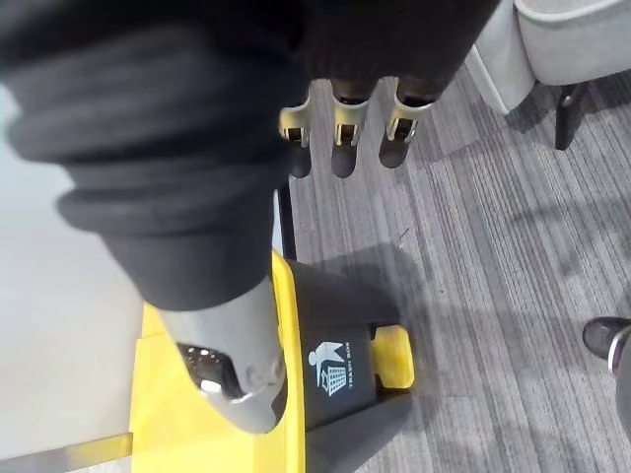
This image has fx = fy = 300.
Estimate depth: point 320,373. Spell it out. Thirty-seven centimetres
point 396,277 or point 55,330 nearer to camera Point 55,330
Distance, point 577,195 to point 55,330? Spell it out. Eighty-eight centimetres
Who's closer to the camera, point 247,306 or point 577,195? Point 247,306
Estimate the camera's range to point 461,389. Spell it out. Fifty-six centimetres
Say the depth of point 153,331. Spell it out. Forty-nine centimetres
